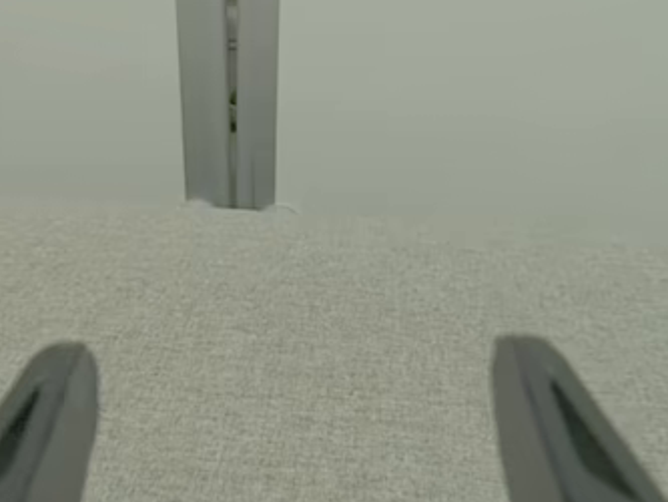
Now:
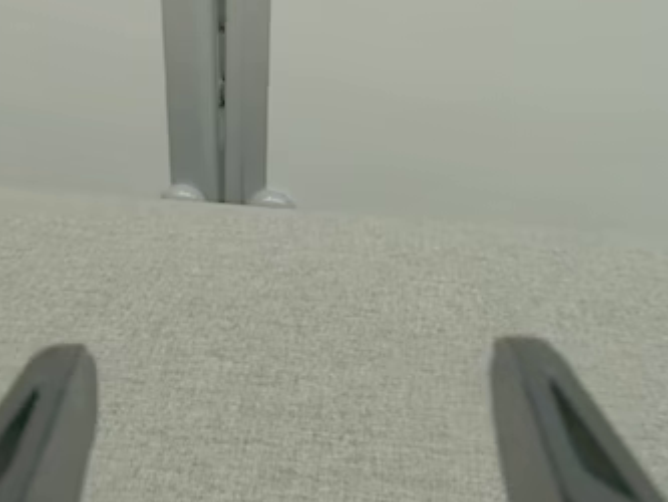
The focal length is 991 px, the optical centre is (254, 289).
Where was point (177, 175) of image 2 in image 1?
[190, 188]
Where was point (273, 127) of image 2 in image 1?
[281, 142]
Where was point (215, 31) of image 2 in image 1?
[226, 53]
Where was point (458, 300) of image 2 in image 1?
[452, 285]
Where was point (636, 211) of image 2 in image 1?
[622, 219]
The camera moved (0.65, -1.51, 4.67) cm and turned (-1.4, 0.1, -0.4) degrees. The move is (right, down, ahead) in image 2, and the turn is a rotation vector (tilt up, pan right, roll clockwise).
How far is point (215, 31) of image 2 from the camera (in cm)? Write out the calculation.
In image 1: (226, 53)
Lens distortion: small
Without the rotation = (226, 53) rotated by (1.4, -0.1, 0.4) degrees = (226, 27)
Shift in x = 226 - 215 = 11 px
Pixels from centre = 226 - 254 = -28 px
Depth = (focal length × move right - pixels from centre × move ahead) / shift = (991 × 0.65 - (-28) × 4.67) / 11 = (644.15 - (-130.76)) / 11 = 774.91 / 11 = 70.4 cm
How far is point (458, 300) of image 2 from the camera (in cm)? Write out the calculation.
In image 1: (452, 285)
Lens distortion: small
Without the rotation = (452, 285) rotated by (1.4, -0.1, 0.4) degrees = (450, 262)
Shift in y = 262 - 300 = -38 px
Pixels from centre = 262 - 289 = -27 px
Depth = (focal length × move down - pixels from centre × move ahead) / shift = (991 × (-1.51) - (-27) × 4.67) / (-38) = (-1496.41 - (-126.09)) / (-38) = -1370.32 / (-38) = 36.1 cm
